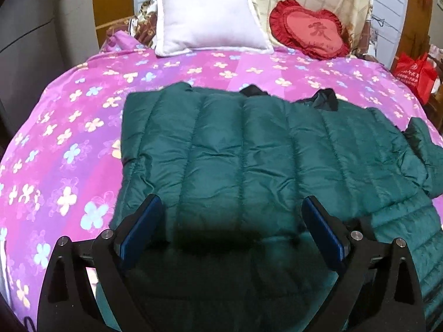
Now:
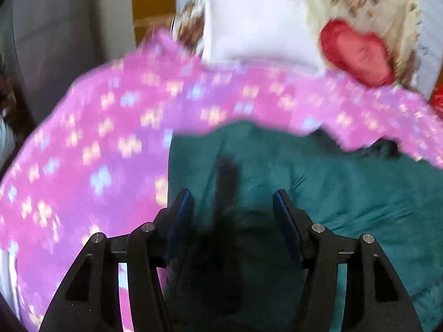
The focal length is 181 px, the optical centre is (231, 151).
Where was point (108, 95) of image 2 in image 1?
[75, 91]
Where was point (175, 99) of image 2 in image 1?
[131, 83]
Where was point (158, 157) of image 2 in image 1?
[116, 126]
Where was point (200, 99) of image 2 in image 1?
[152, 80]
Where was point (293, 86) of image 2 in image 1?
[237, 62]
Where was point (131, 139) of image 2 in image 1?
[96, 118]
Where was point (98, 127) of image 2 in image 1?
[68, 116]
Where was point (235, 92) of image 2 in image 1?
[183, 71]
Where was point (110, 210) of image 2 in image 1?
[78, 171]
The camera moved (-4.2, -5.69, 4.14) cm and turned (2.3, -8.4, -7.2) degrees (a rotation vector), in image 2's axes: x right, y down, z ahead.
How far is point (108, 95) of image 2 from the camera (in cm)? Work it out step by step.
Same point in image 1: (75, 91)
Lens distortion: too large to triangulate
Estimated depth ≈ 33.0 cm
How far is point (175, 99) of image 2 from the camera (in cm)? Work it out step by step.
Same point in image 1: (131, 83)
Lens distortion: too large to triangulate
Estimated depth ≈ 33.1 cm
